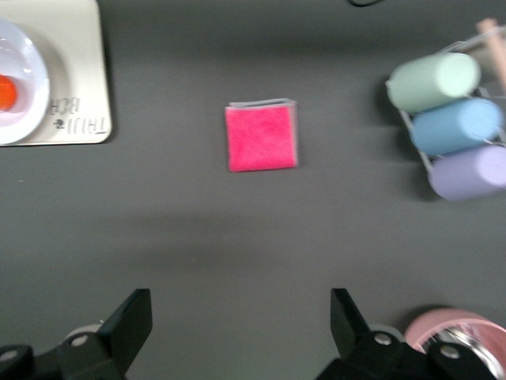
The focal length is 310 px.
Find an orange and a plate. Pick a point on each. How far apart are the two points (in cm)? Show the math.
Orange: at (5, 93), depth ≈ 55.9 cm
Plate: at (20, 119), depth ≈ 58.8 cm
Difference in the image plane ≈ 4.1 cm
Depth difference = 58.8 - 55.9 = 2.9 cm
Total distance = √(difference in the image plane² + depth difference²) = √(4.1² + 2.9²) = 5.0 cm
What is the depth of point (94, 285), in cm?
64.2
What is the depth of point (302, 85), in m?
0.540
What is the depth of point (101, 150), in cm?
58.9
